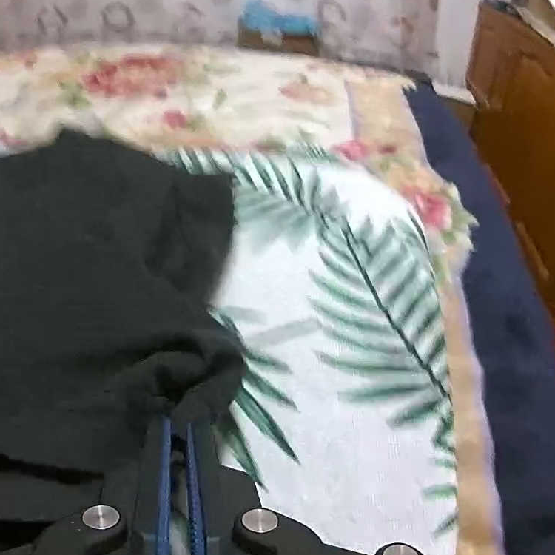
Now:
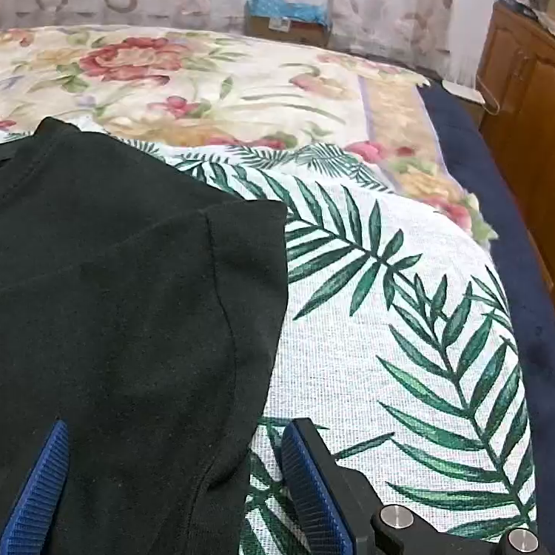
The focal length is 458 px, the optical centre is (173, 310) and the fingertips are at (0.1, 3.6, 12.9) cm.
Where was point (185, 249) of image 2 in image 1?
[160, 209]
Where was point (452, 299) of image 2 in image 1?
[373, 233]
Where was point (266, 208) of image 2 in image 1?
[222, 177]
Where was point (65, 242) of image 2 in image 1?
[71, 212]
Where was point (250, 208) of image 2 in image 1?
[210, 179]
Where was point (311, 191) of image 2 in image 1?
[263, 167]
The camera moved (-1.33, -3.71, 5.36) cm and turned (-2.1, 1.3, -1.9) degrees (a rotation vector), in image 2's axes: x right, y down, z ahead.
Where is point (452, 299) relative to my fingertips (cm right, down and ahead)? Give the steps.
Match in image 1: (373, 233)
Lens distortion: too large to triangulate
Depth by eye ≈ 15.3 cm
Right of the camera ≈ 10.8 cm
Down from the camera ≈ -0.4 cm
From the fingertips = (right, down, depth) − fingertips = (10.8, -0.4, 15.3) − (0.1, 3.6, 12.9) = (10.7, -4.0, 2.4) cm
If I closed now, would that point be between the fingertips? no
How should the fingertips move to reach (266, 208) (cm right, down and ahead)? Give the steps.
Match in image 1: (222, 177)
Lens distortion: small
Without the rotation = (222, 177) rotated by (2.1, -1.3, 1.9) degrees = (217, 160)
Shift in x = 217 − 266 = -49 px
Pixels from centre = 217 − 173 = 44 px
Depth = (focal length × move right − pixels from centre × move ahead) ÷ shift = (458 × (-1.33) − 44 × 5.36) ÷ (-49) = (-609.14 − 235.84) ÷ (-49) = -844.98 ÷ (-49) = 17.2 cm
Right of the camera ≈ 3.6 cm
Down from the camera ≈ -4.0 cm
From the fingertips = (right, down, depth) − fingertips = (3.6, -4.0, 17.2) − (0.1, 3.6, 12.9) = (3.5, -7.6, 4.3) cm
If I closed now, would that point be between the fingertips? no
